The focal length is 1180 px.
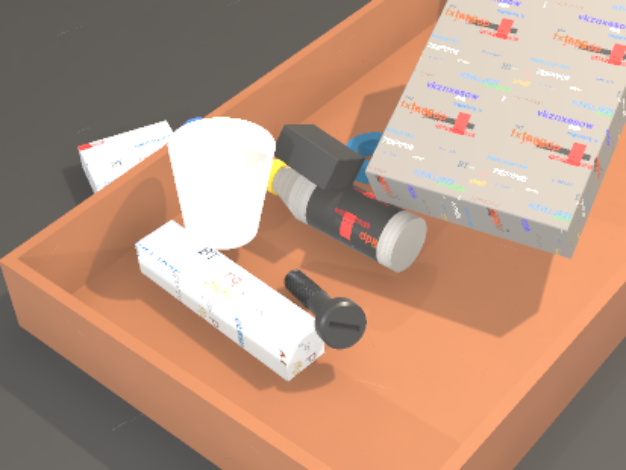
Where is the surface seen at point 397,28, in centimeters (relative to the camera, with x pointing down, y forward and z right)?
(-21.7, 123.1, 8.9)

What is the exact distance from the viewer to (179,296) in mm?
987

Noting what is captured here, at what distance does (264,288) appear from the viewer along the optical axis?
3.110ft

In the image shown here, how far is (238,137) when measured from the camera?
1.00 metres

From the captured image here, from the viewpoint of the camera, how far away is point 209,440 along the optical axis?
33.58 inches

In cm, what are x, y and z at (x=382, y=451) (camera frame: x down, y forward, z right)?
(15.7, 86.8, 5.1)

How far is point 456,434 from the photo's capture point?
0.88 m

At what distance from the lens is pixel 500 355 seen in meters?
0.93

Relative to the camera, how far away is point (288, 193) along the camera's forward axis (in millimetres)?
1032

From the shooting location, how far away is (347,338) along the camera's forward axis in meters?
0.89

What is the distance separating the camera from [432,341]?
37.12 inches

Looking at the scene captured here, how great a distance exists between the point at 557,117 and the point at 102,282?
406 millimetres

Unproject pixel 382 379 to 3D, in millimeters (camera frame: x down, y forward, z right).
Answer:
(112, 917, 54)

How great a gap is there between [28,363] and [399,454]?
12.24 inches
